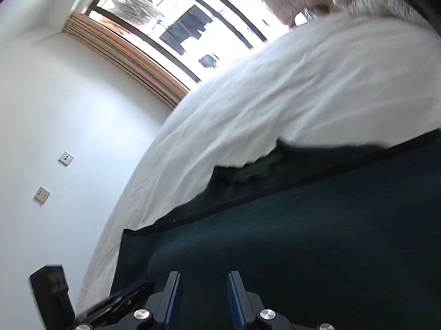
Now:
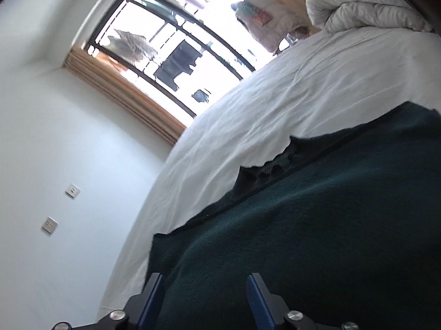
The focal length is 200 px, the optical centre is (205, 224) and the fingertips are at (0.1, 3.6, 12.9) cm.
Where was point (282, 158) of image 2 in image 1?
[264, 164]
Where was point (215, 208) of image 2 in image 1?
[183, 213]
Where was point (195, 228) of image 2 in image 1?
[161, 233]
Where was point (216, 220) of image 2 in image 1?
[181, 230]
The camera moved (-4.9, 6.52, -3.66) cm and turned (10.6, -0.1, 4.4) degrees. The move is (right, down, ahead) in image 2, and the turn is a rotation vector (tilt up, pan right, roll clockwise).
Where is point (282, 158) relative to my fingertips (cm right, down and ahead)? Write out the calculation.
In image 1: (264, 164)
Lens distortion: too large to triangulate
Estimated depth ≈ 26.4 cm
Right of the camera ≈ 11.2 cm
Down from the camera ≈ -9.6 cm
Offset = (right, down, depth) - fingertips = (11.2, -9.6, 26.4) - (0.1, 3.6, 12.9) = (11.1, -13.2, 13.5) cm
Between the fingers? no
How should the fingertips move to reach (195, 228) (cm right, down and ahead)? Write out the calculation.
In image 1: (161, 233)
Lens distortion: small
Corrected for the turn = (161, 233) rotated by (-10.6, 0.1, -4.4) degrees = (162, 274)
Parallax in y = 274 - 228 = 46 px
Pixels from centre = 274 - 224 = 50 px
Depth = (focal length × move down - pixels from centre × move ahead) / parallax = (200 × 6.52 - 50 × (-3.66)) / 46 = (1304 - (-183)) / 46 = 1487 / 46 = 32.3 cm
Right of the camera = (x - centre x) × depth / focal length = (195 - 205) × 32.3 / 200 = -1.6 cm
Down from the camera = (y - centre y) × depth / focal length = (228 - 224) × 32.3 / 200 = 0.6 cm
Offset = (right, down, depth) - fingertips = (-1.6, 0.6, 32.3) - (0.1, 3.6, 12.9) = (-1.7, -3.0, 19.4) cm
Between the fingers? no
